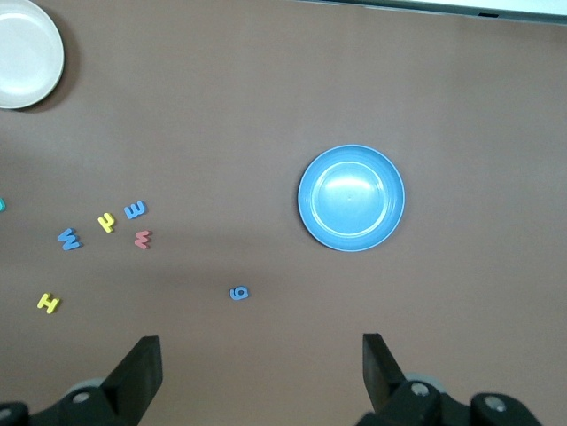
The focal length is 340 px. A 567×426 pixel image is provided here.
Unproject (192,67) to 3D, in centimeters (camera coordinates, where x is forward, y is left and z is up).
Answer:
(63.6, 17.3, 27.4)

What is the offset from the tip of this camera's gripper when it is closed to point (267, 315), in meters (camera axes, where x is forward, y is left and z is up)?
(0.503, 0.023, -0.137)

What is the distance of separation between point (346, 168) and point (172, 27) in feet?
1.363

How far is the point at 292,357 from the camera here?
0.672 metres

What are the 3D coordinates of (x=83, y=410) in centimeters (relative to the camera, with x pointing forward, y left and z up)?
(9.7, 5.8, -5.6)

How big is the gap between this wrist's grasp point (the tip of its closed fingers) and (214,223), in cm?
50.8

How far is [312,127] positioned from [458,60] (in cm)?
30.2

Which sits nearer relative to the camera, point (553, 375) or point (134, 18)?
point (134, 18)

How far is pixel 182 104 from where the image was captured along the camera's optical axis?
64.0 centimetres

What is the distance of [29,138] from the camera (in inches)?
25.21

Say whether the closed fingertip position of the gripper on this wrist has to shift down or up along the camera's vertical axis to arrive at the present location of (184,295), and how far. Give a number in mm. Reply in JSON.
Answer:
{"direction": "down", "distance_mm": 96}

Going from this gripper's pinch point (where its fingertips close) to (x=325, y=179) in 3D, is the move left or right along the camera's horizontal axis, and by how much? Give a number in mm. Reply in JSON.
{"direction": "right", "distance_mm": 86}

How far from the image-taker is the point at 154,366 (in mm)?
143

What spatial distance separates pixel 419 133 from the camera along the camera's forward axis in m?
0.647

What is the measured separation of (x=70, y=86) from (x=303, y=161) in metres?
0.458

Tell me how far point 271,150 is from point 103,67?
0.349 m

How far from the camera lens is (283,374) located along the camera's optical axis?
67.4 centimetres

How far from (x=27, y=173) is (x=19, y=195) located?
1.79 inches

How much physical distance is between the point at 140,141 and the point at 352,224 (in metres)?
0.428

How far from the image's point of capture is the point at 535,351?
2.219 feet

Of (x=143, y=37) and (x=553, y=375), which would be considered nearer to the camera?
(x=143, y=37)

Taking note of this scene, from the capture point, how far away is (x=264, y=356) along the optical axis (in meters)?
0.672

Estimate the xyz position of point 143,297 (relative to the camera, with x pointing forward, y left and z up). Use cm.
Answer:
(66.2, 27.4, -16.1)

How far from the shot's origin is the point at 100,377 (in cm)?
67.2
